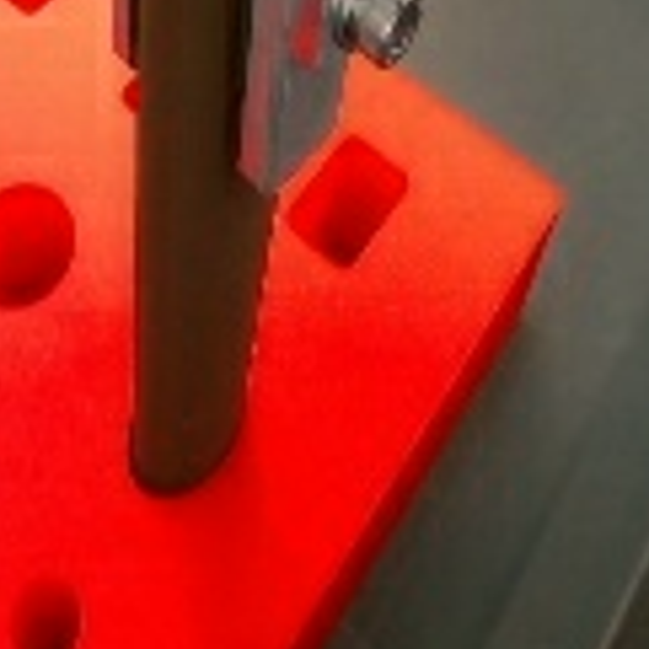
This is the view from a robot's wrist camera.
Next: the spot at pixel 147,77 or the spot at pixel 190,517, which is closer to the camera?
Answer: the spot at pixel 147,77
What's the depth to the spot at pixel 469,163, in mm?
Answer: 274 millimeters
how far between the spot at pixel 147,195 and the spot at pixel 120,201
I need it in mm.
Answer: 108 millimeters
how far away is the spot at pixel 147,195 from the camera in this shot
I need it in mm.
Answer: 150 millimeters
If I'm looking through this camera, how far away is the spot at pixel 201,415, in mm?
Answer: 194 millimeters
Would you say the spot at pixel 83,581 lies more than 350 millimeters from where the camera is? Yes or no?
Answer: no
camera to the spot at pixel 120,201 distance pls
I need it in mm.
Answer: 254 millimeters
Please give distance of the spot at pixel 469,163 from the spot at pixel 190,517. I need it in mm.
Answer: 124 millimeters
